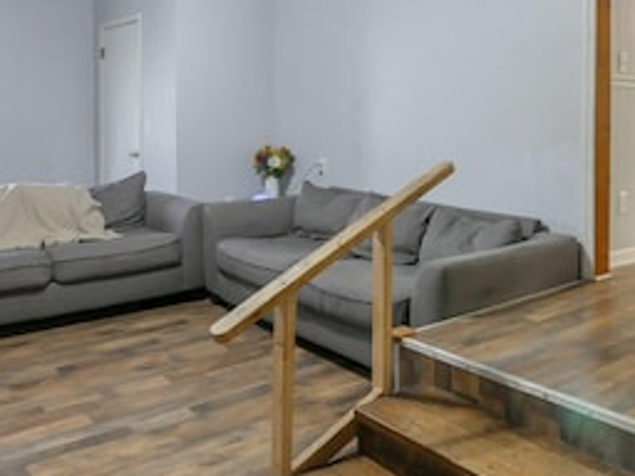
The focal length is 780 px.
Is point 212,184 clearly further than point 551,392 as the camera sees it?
Yes

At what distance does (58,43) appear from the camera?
7.14 metres

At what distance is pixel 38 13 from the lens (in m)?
7.02

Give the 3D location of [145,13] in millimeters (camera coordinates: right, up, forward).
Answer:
(-1377, 1817, 6315)

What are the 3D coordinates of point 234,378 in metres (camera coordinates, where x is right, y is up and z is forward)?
(-0.39, -0.67, 3.82)

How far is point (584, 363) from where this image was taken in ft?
9.15

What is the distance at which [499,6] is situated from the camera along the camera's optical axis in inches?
170

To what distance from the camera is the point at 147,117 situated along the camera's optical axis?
6.41 meters

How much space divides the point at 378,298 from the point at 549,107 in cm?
189

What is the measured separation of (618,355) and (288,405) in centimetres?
125

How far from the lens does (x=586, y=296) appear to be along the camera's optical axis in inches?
149

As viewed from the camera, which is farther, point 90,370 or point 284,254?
point 284,254

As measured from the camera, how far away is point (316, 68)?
19.3ft

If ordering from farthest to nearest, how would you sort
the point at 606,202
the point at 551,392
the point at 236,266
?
the point at 236,266
the point at 606,202
the point at 551,392

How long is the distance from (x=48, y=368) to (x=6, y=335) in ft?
2.45

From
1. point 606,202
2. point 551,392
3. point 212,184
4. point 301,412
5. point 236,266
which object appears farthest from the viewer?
point 212,184

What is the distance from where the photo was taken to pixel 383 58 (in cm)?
523

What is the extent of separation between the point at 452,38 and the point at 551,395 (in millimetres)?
2758

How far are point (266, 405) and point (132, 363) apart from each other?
0.93 m

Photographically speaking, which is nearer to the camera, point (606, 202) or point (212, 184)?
point (606, 202)

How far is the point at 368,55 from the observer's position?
17.6 feet

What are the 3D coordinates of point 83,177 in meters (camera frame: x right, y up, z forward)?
(-2.16, 0.57, 7.37)

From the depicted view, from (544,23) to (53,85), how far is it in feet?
15.6
